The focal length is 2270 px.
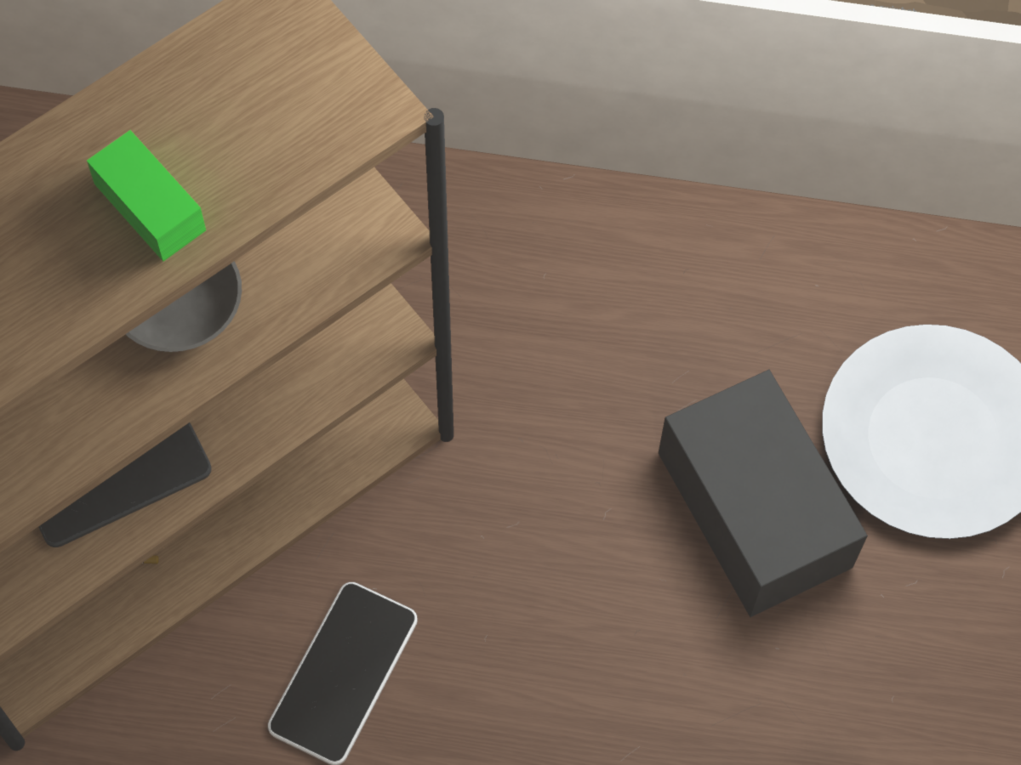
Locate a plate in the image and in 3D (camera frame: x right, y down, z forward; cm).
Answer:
[928, 430], at (40.0, 4.6, 217.4)

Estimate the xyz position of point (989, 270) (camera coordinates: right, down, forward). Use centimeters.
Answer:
(47.3, -11.1, 224.7)

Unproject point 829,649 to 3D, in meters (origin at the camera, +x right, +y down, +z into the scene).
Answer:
(0.293, 0.246, 2.090)

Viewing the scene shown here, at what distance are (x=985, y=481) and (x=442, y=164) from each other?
73.8cm

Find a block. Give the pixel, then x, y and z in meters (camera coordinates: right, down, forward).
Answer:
(146,195), at (-0.248, -0.127, 1.551)

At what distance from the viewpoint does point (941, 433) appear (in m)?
2.17

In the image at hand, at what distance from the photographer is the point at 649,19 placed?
2294 mm

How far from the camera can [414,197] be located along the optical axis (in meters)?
2.27

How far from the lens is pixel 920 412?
2181mm

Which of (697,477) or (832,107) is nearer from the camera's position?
(697,477)

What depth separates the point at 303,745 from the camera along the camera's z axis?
2.04m

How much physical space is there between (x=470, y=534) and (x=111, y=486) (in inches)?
14.71

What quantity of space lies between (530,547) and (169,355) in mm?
497

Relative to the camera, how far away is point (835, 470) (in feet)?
7.00

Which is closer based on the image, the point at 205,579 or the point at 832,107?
the point at 205,579

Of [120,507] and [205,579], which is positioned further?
[205,579]

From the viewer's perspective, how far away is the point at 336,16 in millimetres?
1650

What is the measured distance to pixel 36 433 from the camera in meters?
1.73

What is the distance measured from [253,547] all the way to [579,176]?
0.51 meters
